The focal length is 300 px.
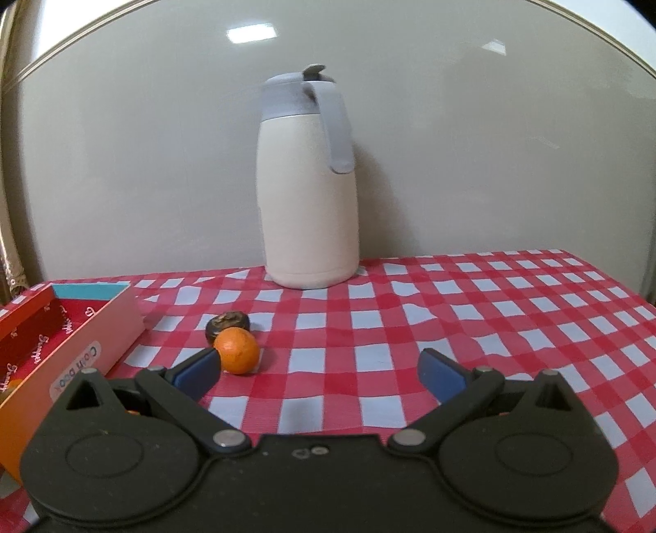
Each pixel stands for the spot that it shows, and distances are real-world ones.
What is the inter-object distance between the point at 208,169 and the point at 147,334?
0.289m

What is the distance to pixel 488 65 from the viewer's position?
373 mm

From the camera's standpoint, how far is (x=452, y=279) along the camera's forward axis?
0.374m

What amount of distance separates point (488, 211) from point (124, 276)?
26.04 inches

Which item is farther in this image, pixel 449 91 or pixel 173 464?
pixel 449 91

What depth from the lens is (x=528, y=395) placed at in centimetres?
6.5

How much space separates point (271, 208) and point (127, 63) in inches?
16.98

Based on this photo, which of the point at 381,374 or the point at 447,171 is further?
the point at 447,171

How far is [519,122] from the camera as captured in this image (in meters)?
0.407

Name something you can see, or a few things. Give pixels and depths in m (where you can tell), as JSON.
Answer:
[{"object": "small orange", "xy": [238, 351], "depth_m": 0.225}, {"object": "dark brown fruit", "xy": [228, 324]}]

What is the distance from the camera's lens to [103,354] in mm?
228

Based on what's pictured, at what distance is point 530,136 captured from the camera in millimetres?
415

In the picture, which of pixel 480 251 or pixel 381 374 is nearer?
pixel 381 374

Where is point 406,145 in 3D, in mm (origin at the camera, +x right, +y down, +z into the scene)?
(136, -209, 437)

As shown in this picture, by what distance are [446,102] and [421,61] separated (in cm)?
8.1

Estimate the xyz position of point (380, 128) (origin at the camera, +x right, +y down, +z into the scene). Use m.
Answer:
(0.094, -0.232, 0.428)

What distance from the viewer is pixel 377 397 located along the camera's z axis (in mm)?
207

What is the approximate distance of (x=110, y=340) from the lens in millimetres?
240
